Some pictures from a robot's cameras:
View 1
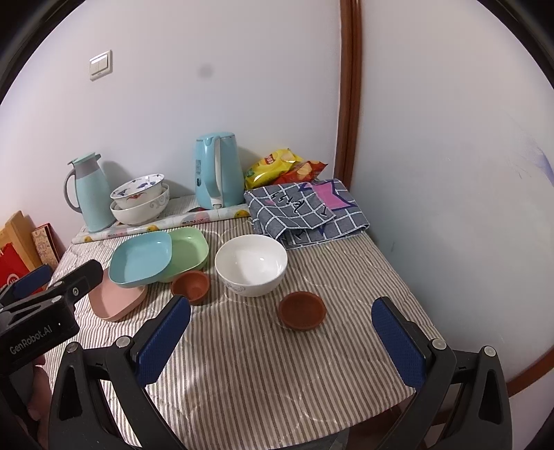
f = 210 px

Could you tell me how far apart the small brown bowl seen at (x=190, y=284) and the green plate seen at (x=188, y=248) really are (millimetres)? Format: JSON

{"estimate_mm": 119}

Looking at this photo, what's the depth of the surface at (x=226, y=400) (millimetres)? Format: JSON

{"estimate_mm": 215}

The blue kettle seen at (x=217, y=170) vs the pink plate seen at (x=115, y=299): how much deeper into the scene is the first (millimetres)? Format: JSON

{"estimate_mm": 164}

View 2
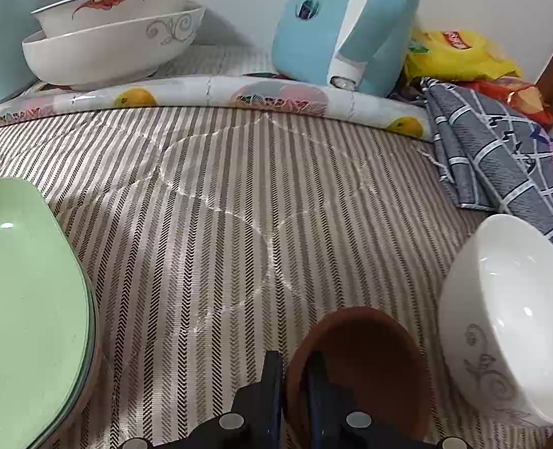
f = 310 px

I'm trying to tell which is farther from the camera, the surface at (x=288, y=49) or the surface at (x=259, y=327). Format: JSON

{"estimate": "surface at (x=288, y=49)"}

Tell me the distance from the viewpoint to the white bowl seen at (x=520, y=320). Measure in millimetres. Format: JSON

{"estimate_mm": 148}

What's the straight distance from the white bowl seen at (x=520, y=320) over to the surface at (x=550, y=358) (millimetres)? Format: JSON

{"estimate_mm": 34}

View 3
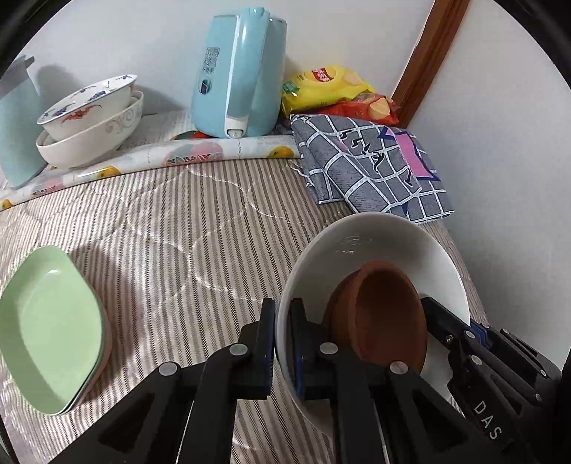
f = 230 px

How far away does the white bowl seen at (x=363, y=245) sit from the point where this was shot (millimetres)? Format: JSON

{"estimate_mm": 128}

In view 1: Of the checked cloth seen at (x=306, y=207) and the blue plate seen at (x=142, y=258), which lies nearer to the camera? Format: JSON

{"estimate": "blue plate"}

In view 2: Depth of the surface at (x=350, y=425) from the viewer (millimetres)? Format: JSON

{"estimate_mm": 65}

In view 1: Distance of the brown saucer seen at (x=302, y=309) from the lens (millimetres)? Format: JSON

{"estimate_mm": 325}

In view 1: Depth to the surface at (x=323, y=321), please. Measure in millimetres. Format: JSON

{"estimate_mm": 321}

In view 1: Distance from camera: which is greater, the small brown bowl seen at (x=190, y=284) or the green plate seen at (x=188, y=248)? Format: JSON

{"estimate": "green plate"}

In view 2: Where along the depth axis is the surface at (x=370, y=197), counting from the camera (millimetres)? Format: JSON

{"estimate_mm": 219}

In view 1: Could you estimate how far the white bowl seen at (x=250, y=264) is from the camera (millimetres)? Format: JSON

{"estimate_mm": 392}

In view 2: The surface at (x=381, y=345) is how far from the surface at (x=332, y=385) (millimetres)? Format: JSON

{"estimate_mm": 41}

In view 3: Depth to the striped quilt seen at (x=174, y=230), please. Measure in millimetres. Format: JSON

{"estimate_mm": 223}

